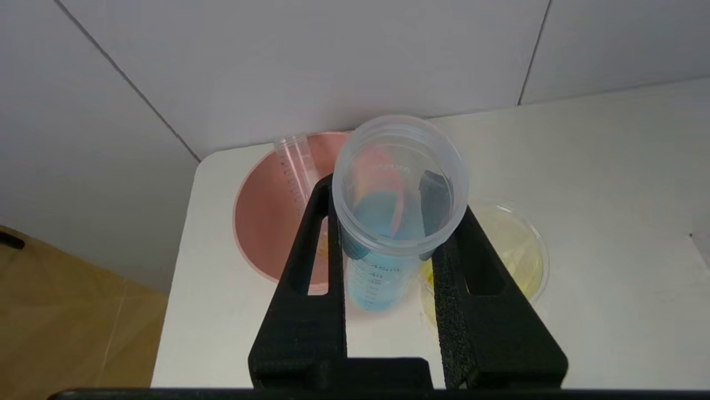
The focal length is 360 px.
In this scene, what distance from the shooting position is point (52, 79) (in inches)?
13.63

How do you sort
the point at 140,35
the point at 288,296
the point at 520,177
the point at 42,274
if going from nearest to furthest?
the point at 288,296 < the point at 140,35 < the point at 520,177 < the point at 42,274

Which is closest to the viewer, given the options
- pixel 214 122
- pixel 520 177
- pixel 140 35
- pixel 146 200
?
pixel 140 35

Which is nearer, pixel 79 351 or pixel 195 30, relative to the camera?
pixel 195 30

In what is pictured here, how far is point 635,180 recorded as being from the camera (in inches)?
13.60

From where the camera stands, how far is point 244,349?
0.333 metres

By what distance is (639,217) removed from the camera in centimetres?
32.8

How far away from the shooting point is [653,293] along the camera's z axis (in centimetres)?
29.6

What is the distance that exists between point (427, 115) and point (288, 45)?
0.180m

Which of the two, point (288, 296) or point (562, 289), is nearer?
point (288, 296)

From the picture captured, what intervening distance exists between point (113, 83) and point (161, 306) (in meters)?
1.060

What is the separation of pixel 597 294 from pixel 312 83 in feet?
1.082

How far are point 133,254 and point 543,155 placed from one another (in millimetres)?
770

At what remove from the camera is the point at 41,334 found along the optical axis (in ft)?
4.052

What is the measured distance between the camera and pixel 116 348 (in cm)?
115.5

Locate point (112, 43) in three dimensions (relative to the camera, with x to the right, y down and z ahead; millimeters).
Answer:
(-214, -138, 318)

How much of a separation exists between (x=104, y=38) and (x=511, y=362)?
0.391 meters

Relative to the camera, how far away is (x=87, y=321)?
122.5 cm

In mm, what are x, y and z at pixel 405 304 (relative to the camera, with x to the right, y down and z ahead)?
(50, 99, 331)

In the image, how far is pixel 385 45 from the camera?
339mm

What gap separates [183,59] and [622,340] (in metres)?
0.453

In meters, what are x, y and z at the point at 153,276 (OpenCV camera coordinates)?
(-0.485, 0.195, 0.872)
